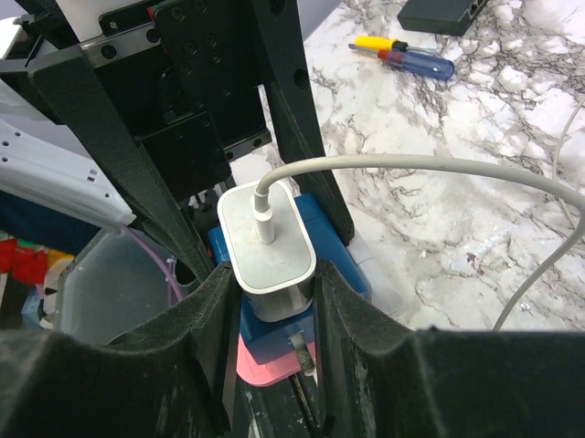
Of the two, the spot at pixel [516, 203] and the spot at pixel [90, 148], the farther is the spot at pixel [516, 203].
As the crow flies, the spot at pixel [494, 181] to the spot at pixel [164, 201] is 33cm.
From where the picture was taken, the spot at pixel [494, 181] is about 35cm away.
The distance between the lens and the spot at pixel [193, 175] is 20cm.
